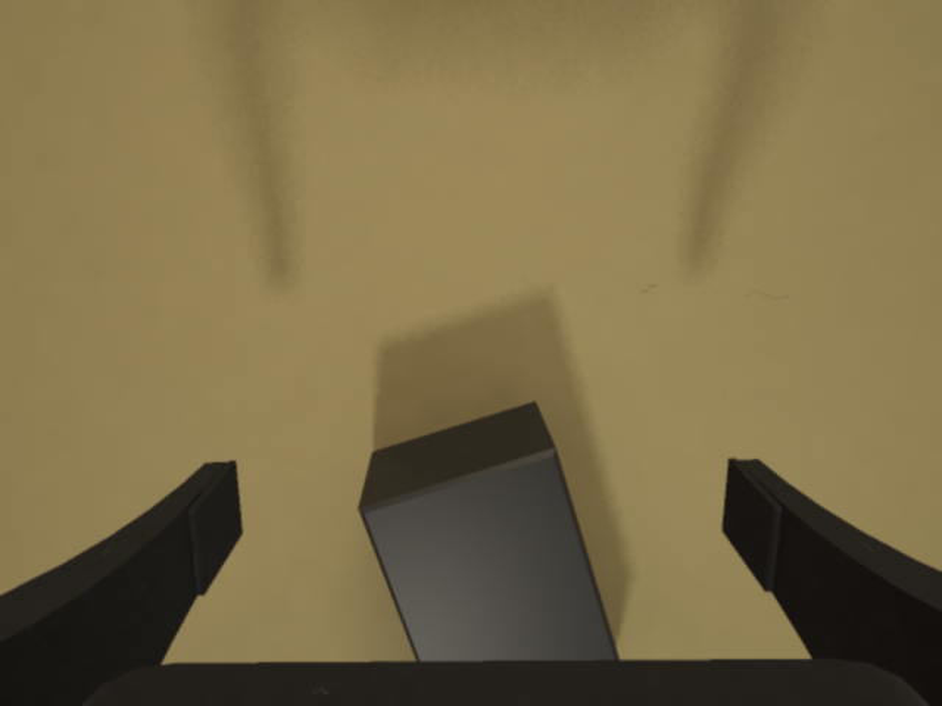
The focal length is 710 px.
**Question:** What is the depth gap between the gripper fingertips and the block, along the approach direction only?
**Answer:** about 0.016 m

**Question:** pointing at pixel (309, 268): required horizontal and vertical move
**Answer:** left 0.047 m / up 0.042 m

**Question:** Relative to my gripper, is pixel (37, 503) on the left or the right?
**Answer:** left

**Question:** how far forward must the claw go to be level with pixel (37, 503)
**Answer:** about 0.051 m

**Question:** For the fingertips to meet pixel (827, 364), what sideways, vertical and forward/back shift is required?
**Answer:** right 0.104 m / up 0.013 m / forward 0.060 m

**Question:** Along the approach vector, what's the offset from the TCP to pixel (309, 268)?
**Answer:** about 0.055 m

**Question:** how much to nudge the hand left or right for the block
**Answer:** right 0.001 m

